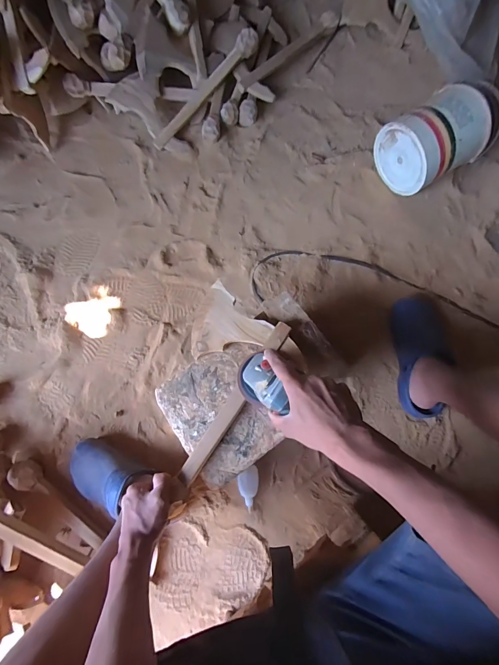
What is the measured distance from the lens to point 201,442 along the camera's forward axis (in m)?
0.55

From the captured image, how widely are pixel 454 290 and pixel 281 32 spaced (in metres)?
0.87

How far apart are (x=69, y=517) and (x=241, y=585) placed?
38.2 centimetres

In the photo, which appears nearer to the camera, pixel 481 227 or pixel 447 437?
pixel 447 437

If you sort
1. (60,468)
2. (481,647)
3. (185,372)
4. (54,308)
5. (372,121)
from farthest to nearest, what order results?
(372,121) → (54,308) → (60,468) → (185,372) → (481,647)

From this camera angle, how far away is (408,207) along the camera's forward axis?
2.792 ft

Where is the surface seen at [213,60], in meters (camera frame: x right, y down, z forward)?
(-0.095, -0.717, 0.845)

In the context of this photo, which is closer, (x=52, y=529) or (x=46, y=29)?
(x=52, y=529)

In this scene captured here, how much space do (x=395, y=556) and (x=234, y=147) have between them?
96.8 centimetres

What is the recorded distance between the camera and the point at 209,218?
2.786 ft

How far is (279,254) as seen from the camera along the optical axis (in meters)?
0.84

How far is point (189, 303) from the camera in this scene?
2.637 ft

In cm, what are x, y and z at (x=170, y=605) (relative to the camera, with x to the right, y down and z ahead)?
(-15.8, 54.7, 64.1)

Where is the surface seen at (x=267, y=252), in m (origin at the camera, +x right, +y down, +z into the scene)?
(0.048, -0.208, 0.833)

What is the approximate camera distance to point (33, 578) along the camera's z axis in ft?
2.08

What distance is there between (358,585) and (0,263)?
3.284 feet

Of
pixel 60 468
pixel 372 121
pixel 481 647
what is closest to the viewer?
pixel 481 647

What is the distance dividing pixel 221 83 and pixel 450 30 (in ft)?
1.94

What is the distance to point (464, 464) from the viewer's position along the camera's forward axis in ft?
2.32

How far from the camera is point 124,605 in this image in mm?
378

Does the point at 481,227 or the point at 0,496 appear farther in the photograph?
the point at 481,227

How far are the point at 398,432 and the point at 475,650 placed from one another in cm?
44.2

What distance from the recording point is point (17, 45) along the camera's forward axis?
70.9 cm
